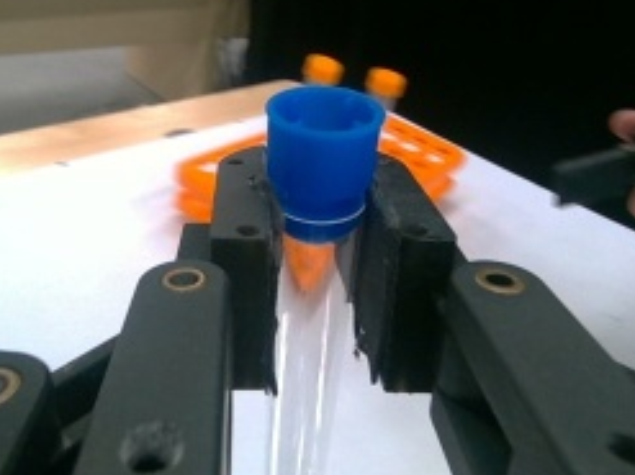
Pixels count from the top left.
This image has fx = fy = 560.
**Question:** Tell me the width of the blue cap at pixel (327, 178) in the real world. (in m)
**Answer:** About 0.018m.

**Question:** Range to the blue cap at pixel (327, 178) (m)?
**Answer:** About 0.089m.

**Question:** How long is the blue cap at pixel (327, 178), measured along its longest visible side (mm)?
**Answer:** About 26mm.

